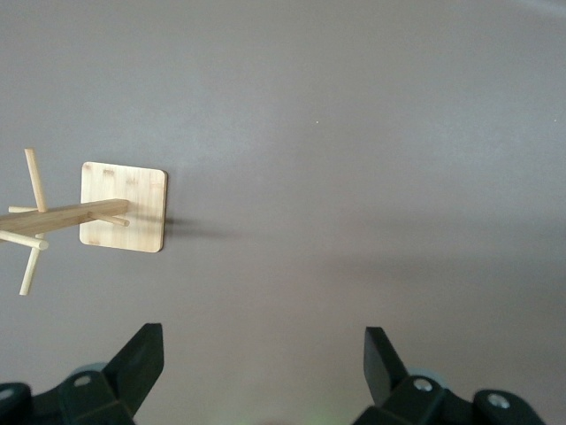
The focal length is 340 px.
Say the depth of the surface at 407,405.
98 millimeters
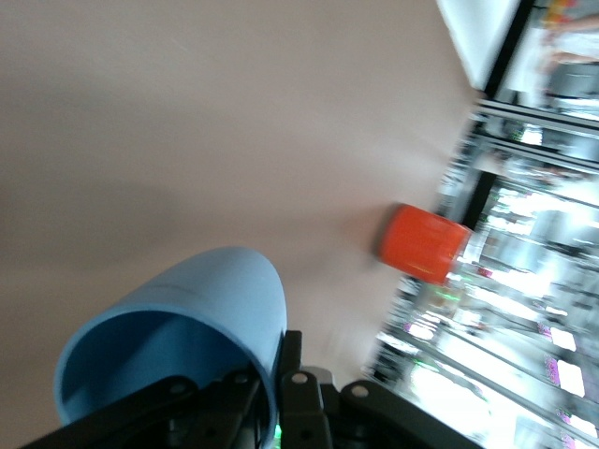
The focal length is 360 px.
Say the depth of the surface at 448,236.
833 millimeters
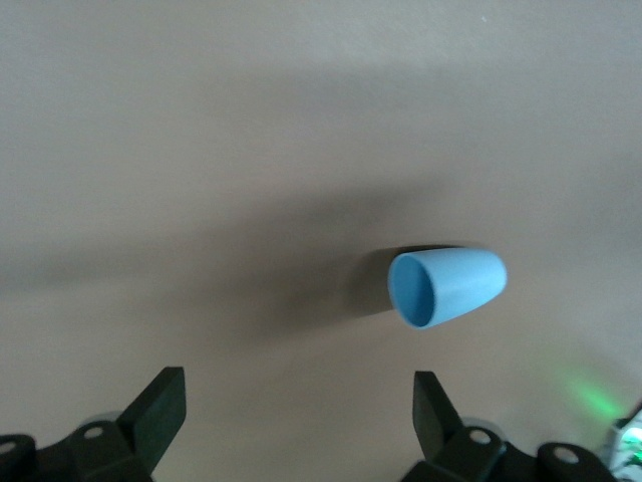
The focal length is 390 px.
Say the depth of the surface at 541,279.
509 millimeters
